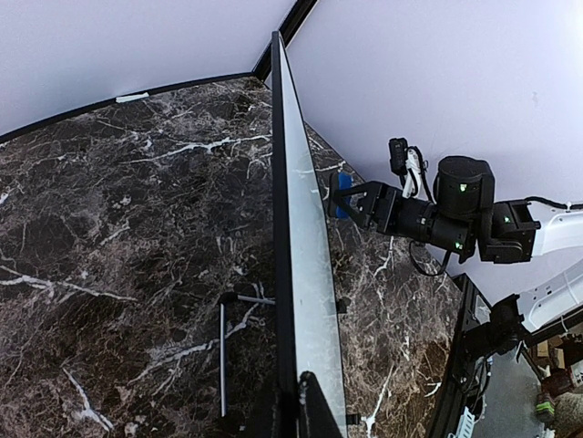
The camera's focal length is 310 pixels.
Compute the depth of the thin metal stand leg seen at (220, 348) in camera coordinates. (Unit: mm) approximately 310 mm
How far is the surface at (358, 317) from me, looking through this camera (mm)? approximately 435 mm
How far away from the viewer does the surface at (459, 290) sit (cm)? approximately 62.9 cm
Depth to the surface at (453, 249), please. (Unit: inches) approximately 14.3 in
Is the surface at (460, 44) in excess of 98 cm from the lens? no
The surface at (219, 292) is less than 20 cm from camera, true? no
